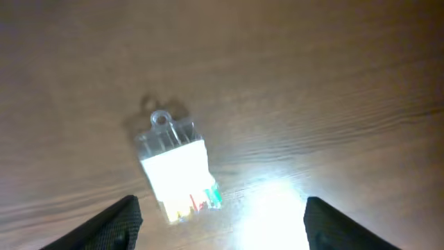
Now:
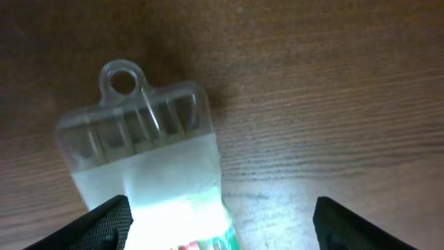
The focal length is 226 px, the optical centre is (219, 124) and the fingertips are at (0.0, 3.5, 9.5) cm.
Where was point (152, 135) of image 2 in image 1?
[173, 142]
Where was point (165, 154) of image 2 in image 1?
[179, 151]
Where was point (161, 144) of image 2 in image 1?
[177, 146]
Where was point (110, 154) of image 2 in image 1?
[155, 152]
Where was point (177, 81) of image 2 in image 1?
[184, 117]
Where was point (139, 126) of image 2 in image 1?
[168, 139]
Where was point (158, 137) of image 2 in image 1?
[179, 144]
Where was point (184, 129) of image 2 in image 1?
[189, 139]
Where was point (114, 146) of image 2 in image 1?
[156, 148]
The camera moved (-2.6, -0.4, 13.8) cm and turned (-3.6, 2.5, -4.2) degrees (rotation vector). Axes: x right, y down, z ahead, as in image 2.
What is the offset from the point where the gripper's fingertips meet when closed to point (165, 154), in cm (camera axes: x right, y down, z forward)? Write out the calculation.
Match in image 1: (179, 151)
Lens distortion: small
Corrected for the turn = (179, 151) rotated by (3.6, -2.5, 4.2) degrees = (168, 134)
Disparity in y = 134 - 154 = -20 px
Pixels from centre = 134 - 124 = 10 px
Depth = (focal length * move down - pixels from centre * move ahead) / disparity = (226 * (-0.4) - 10 * 13.8) / (-20) = (-90.4 - 138) / (-20) = -228.4 / (-20) = 11.4 cm
Right of the camera = (x - centre x) * depth / focal length = (165 - 219) * 11.4 / 226 = -2.7 cm
Down from the camera = (y - centre y) * depth / focal length = (154 - 124) * 11.4 / 226 = 1.5 cm
From the fingertips = (right, down, depth) - fingertips = (-2.7, 1.5, 11.4) - (0.0, 3.5, 9.5) = (-2.7, -2.0, 1.9) cm
If I closed now, would that point be between the fingertips? no
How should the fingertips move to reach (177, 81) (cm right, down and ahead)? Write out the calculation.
Match in image 1: (184, 117)
Lens distortion: small
Corrected for the turn = (184, 117) rotated by (3.6, -2.5, 4.2) degrees = (175, 100)
Disparity in y = 100 - 81 = 19 px
Pixels from centre = 100 - 124 = -24 px
Depth = (focal length * move down - pixels from centre * move ahead) / disparity = (226 * (-0.4) - (-24) * 13.8) / 19 = (-90.4 - (-331.2)) / 19 = 240.8 / 19 = 12.7 cm
Right of the camera = (x - centre x) * depth / focal length = (177 - 219) * 12.7 / 226 = -2.4 cm
Down from the camera = (y - centre y) * depth / focal length = (81 - 124) * 12.7 / 226 = -2.4 cm
From the fingertips = (right, down, depth) - fingertips = (-2.4, -2.4, 12.7) - (0.0, 3.5, 9.5) = (-2.4, -5.9, 3.2) cm
If I closed now, would that point be between the fingertips? no
